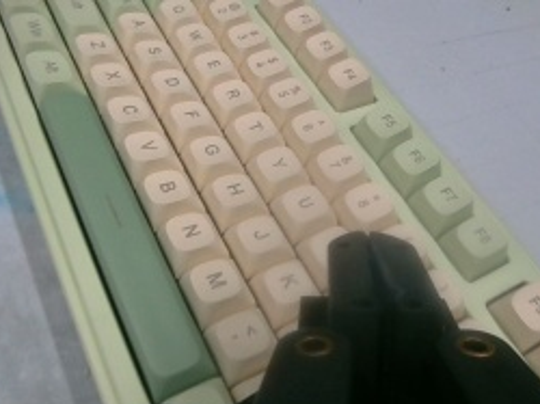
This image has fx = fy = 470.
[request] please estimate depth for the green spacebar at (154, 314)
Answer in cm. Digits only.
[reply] 12.9
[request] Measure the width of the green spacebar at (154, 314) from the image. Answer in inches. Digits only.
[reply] 0.7
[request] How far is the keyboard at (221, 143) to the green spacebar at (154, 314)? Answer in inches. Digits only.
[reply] 2.6
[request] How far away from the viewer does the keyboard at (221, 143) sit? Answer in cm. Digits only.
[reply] 16.5
